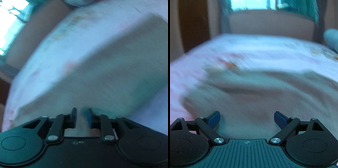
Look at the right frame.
Prompt: How far from the camera would you say the point at (x=182, y=101) is? (in cm) Format: JSON
Response: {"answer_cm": 19.6}

Prompt: Seen from the camera, which is farther off, the point at (x=226, y=74) or the point at (x=185, y=34)? Format: JSON
Response: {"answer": "point at (x=185, y=34)"}

Prompt: how far away is the grey pants @ (x=260, y=98) from the camera in this shot
(in cm) Format: JSON
Response: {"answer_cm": 19.6}

Prompt: Now determine: the point at (x=235, y=28) or the point at (x=212, y=44), which is farther from the camera? Format: JSON
Response: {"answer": "point at (x=235, y=28)"}

Prompt: Verify: the point at (x=286, y=114) has smaller depth from the camera than the point at (x=270, y=33). Format: JSON
Response: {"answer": true}

